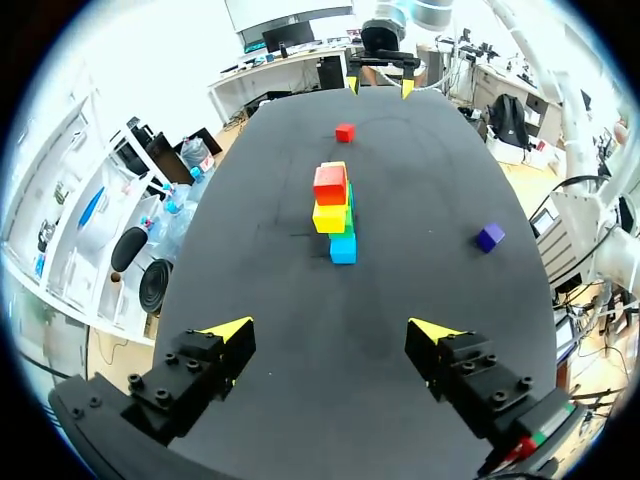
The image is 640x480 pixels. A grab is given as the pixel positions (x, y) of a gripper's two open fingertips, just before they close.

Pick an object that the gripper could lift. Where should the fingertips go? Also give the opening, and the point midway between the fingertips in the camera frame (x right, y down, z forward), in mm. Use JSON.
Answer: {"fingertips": [[477, 230], [496, 253]], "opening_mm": 47, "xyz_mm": [236, -5, 252]}

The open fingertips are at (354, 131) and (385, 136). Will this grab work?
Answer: No

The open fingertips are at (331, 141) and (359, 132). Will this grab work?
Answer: Yes

